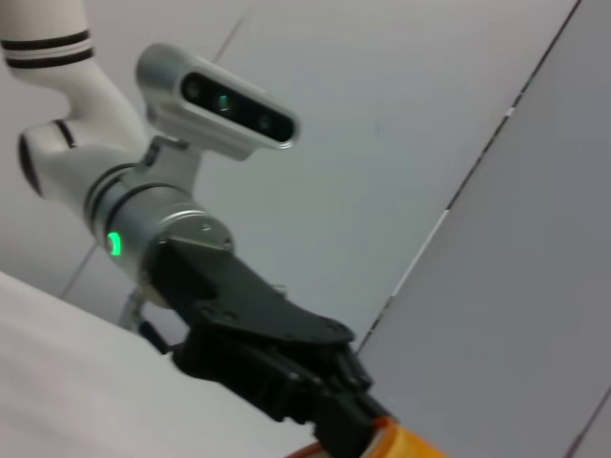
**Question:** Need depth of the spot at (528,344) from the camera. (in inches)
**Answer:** 27.3 inches

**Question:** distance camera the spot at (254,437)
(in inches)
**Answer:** 27.6 inches

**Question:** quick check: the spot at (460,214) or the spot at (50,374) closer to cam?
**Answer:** the spot at (50,374)

